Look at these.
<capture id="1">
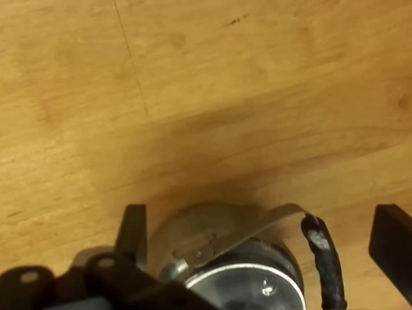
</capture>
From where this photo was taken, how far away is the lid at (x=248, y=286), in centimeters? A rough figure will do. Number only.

25

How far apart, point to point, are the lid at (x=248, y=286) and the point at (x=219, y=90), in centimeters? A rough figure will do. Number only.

13

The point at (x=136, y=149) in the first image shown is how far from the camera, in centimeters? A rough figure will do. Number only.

29

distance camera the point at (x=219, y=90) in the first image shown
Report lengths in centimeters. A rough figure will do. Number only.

29

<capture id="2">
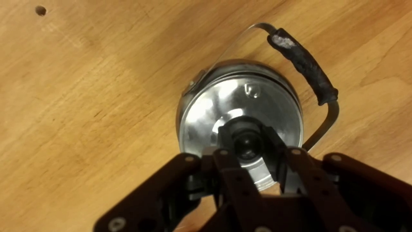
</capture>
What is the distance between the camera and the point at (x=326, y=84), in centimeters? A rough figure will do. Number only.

19

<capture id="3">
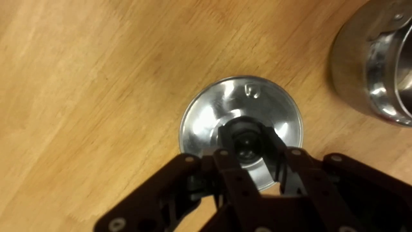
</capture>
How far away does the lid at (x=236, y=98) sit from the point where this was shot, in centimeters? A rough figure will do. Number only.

17

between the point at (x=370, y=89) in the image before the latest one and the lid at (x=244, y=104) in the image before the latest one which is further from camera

point at (x=370, y=89) in the image before the latest one

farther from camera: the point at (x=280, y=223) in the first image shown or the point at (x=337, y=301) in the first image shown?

point at (x=280, y=223) in the first image shown

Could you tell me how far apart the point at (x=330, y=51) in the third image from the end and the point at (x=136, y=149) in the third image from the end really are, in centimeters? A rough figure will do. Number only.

15

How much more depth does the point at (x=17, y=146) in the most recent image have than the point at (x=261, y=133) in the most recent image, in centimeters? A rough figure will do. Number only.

6

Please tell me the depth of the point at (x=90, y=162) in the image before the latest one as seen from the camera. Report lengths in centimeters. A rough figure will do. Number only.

27

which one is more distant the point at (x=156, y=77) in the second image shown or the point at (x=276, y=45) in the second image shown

point at (x=156, y=77) in the second image shown

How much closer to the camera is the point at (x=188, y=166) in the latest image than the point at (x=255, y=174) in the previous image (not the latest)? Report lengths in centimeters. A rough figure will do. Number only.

7

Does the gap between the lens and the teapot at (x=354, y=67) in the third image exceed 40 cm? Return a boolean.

False

